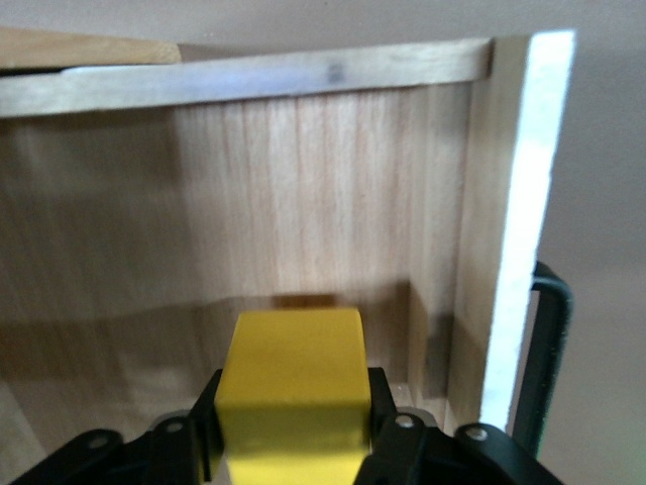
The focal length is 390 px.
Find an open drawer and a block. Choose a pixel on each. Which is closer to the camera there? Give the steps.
Open drawer: pixel (304, 223), depth ≈ 15.3 cm
Block: pixel (294, 384), depth ≈ 12.7 cm
Depths: 12.7 < 15.3
Closer to the camera: block
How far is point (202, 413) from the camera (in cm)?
12.3
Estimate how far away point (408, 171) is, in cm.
14.3
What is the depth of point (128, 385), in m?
0.189
